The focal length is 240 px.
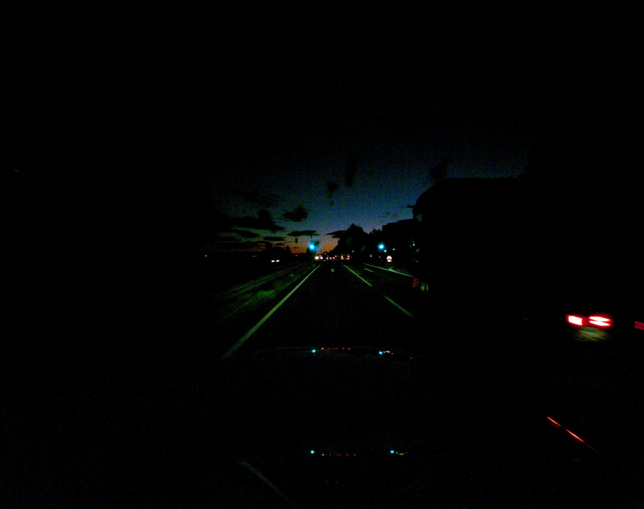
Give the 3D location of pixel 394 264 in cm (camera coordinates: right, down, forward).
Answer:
(881, 146, 3108)

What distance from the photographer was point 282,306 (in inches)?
280

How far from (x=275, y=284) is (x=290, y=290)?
68cm

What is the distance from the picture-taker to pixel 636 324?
2.34m

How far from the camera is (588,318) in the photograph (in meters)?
2.68

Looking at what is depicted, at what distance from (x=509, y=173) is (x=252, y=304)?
7.41 m

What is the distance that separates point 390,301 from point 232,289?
4730mm

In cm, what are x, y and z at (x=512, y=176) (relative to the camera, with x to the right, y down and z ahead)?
(461, -187, 598)

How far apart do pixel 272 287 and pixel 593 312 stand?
28.9 feet

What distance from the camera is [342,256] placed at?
63.9 meters

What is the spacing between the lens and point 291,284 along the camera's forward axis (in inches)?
482

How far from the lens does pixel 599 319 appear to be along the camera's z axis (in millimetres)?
2568

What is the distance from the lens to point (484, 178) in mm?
5977

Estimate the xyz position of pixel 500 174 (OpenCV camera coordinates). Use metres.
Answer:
(4.31, -1.92, 5.99)

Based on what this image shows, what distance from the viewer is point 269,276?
10.6 metres

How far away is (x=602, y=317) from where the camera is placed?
2.51 m
